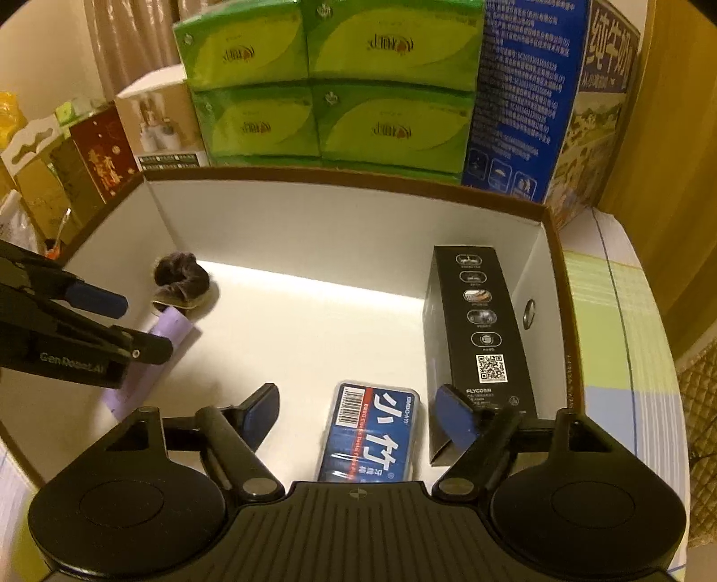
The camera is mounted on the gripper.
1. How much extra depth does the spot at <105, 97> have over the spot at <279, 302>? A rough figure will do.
Roughly 789 mm.
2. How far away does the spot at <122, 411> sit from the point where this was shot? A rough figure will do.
Roughly 210 mm.
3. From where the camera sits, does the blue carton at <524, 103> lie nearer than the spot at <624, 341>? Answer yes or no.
Yes.
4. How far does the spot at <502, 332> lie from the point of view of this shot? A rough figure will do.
Roughly 166 mm.
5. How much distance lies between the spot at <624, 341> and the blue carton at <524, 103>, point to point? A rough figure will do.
Roughly 232 mm.
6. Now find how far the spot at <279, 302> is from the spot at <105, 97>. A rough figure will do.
Roughly 1793 mm.
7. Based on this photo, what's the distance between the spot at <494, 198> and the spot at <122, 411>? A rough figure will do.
Roughly 313 mm.
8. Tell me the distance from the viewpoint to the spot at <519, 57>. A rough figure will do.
Roughly 172 mm.
